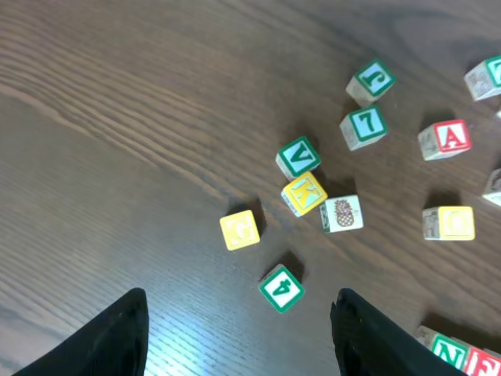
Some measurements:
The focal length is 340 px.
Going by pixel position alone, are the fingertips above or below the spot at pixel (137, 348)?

Above

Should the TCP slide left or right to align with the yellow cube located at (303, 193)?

Right

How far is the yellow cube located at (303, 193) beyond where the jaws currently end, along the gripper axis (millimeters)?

204mm

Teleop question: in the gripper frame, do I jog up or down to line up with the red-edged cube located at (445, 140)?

Down

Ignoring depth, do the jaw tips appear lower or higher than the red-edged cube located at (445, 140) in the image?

Lower

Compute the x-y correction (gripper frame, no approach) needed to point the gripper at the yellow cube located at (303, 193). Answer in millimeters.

Right 60mm, down 67mm

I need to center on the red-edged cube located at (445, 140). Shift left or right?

Right

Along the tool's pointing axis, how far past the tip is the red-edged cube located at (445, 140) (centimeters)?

23cm

